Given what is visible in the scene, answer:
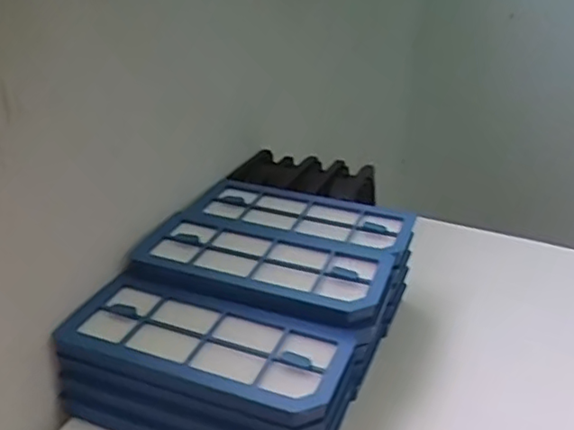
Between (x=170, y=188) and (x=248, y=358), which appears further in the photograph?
(x=170, y=188)

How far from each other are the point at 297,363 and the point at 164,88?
64.9cm

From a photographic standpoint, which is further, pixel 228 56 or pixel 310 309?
pixel 228 56

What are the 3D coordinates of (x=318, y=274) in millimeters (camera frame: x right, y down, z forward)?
(26, 49, 502)

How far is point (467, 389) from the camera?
3.130 feet

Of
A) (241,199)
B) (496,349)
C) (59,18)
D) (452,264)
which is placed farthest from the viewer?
(496,349)

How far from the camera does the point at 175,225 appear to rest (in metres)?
0.561

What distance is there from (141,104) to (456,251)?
558 millimetres

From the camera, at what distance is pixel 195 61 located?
2.924 feet

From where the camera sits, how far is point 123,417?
0.455 meters

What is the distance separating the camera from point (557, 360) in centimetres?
86.7

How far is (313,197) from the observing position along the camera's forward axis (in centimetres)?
61.9

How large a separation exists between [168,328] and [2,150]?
0.176m

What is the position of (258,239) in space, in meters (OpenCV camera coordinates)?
(-0.026, 0.022, 0.548)

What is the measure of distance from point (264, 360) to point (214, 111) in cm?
55.1

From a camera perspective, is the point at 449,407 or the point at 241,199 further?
the point at 449,407

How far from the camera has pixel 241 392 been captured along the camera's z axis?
1.342 feet

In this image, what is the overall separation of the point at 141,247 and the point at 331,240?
0.165 meters

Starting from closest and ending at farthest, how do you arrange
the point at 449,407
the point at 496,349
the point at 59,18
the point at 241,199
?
the point at 59,18
the point at 241,199
the point at 496,349
the point at 449,407

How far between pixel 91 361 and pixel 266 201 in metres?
0.235

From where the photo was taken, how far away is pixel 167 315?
1.631 ft

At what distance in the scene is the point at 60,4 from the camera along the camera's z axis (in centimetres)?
40.3

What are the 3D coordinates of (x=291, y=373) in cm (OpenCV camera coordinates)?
(0.3, 11.2, 43.2)
